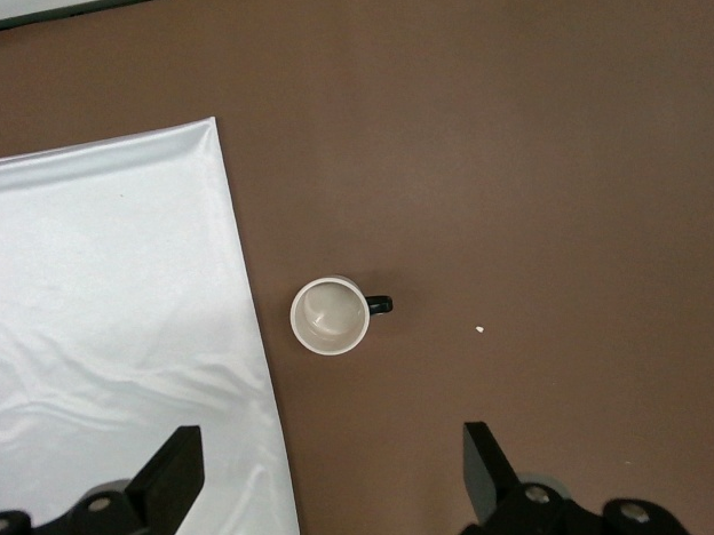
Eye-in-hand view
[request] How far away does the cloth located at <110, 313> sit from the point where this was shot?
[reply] About 24.7 inches.
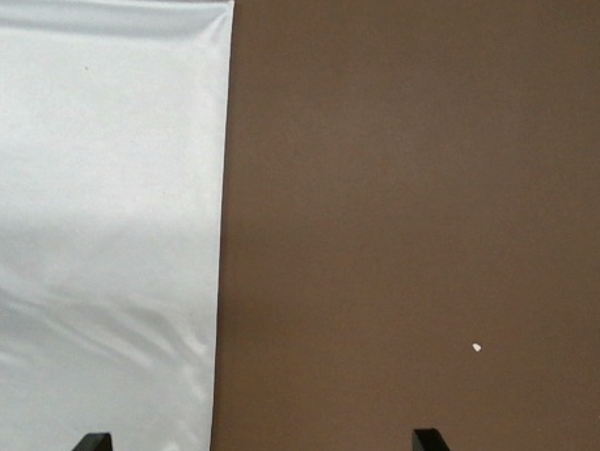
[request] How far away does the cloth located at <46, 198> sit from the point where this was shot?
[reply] About 21.6 inches.
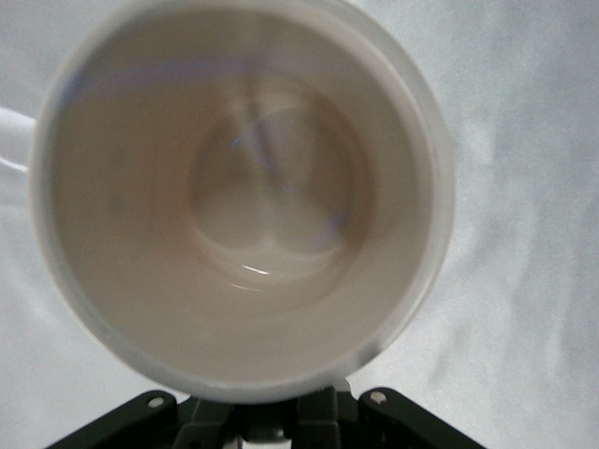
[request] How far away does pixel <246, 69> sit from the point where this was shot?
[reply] About 4.9 inches.
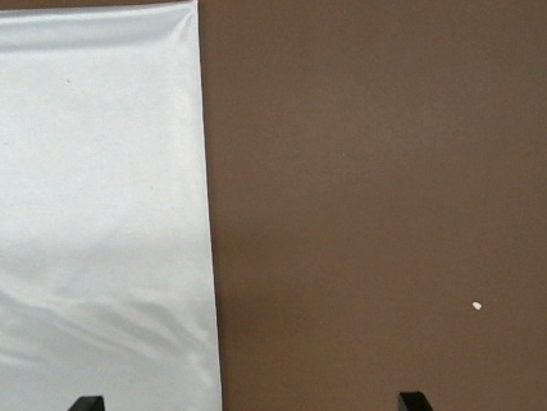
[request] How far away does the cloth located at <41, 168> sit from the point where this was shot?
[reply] About 22.5 inches.
